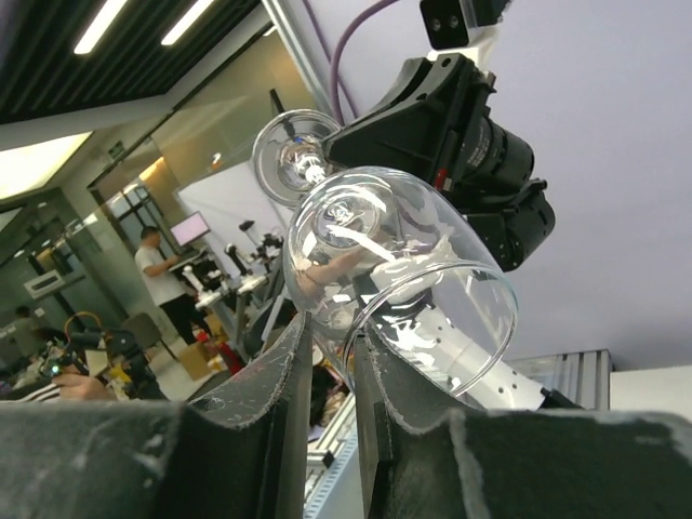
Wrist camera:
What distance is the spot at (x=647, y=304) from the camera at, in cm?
Approx. 70.8 cm
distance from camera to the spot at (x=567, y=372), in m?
Approx. 0.776 m
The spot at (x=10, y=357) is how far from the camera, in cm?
Approx. 432.7 cm
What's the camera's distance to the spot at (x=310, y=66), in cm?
Approx. 76.6 cm
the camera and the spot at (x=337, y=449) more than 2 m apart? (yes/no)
No
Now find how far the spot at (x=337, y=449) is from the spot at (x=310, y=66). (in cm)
Approx. 77.0 cm
